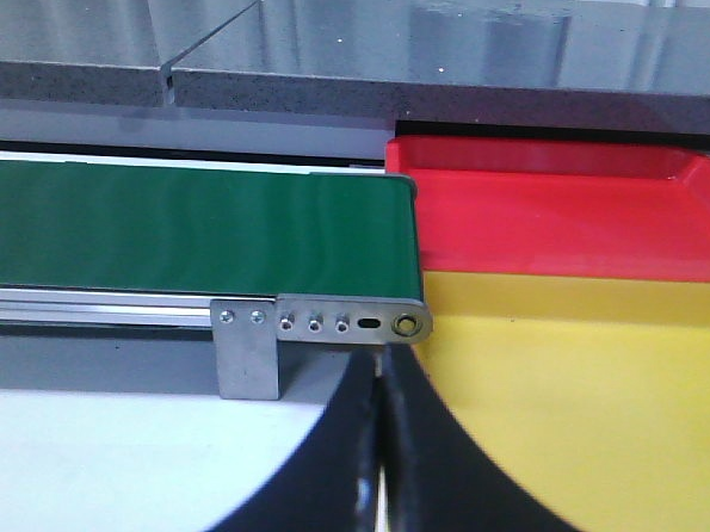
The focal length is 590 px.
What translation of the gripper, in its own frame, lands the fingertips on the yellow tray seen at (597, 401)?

12.1 cm right, 13.8 cm down, 18.6 cm forward

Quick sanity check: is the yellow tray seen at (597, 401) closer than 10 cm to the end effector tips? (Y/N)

N

